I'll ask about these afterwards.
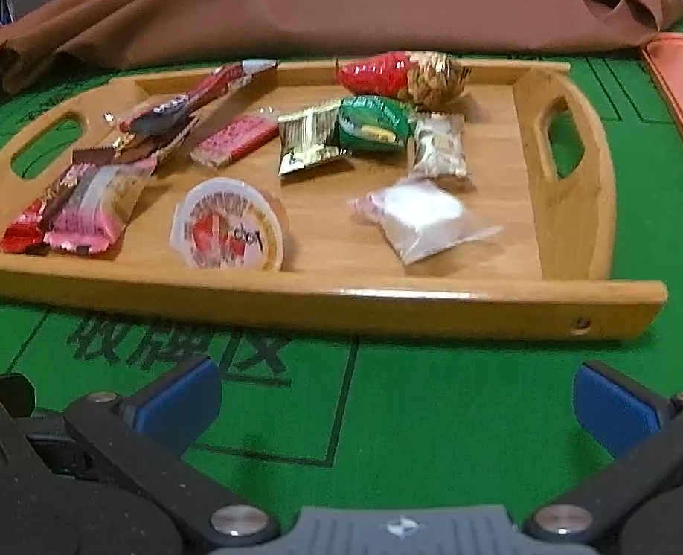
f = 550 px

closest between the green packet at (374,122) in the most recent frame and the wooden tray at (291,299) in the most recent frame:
wooden tray
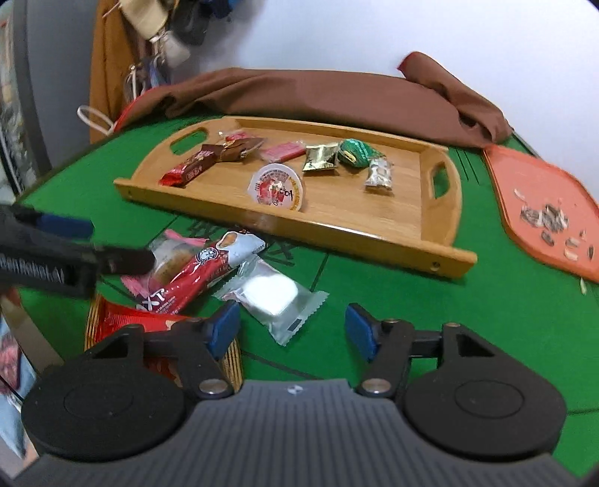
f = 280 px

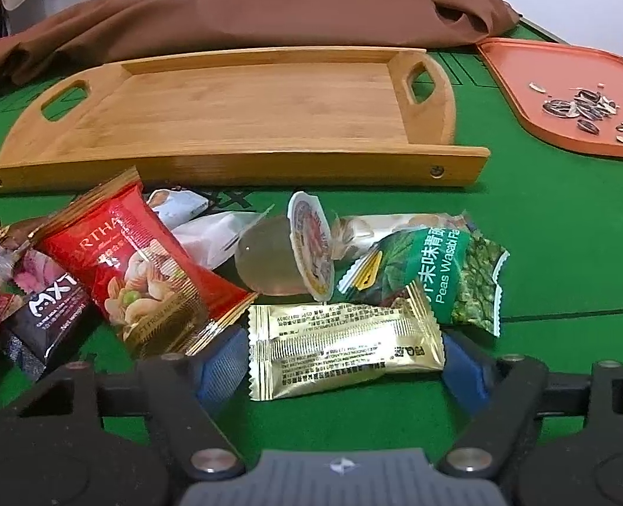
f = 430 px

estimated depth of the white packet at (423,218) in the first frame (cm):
22.8
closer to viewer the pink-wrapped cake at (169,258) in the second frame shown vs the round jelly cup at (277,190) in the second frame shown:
pink-wrapped cake
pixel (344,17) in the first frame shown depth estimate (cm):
48.2
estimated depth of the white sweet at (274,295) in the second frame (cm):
18.1
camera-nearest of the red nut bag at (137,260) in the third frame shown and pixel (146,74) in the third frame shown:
red nut bag at (137,260) in the third frame shown
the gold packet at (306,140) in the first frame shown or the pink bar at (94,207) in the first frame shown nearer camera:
pink bar
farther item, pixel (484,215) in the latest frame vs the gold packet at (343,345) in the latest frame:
pixel (484,215) in the latest frame
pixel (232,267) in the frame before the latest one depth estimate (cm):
20.5
